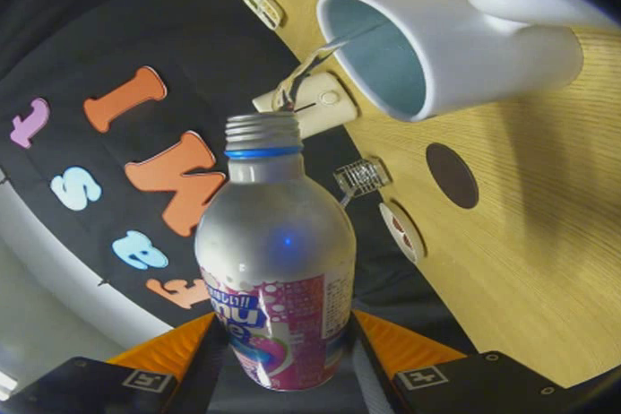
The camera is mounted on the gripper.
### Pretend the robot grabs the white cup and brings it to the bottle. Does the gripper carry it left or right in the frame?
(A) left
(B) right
A

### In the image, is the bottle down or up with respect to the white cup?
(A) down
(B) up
A

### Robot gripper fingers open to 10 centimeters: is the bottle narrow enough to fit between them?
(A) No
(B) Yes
B

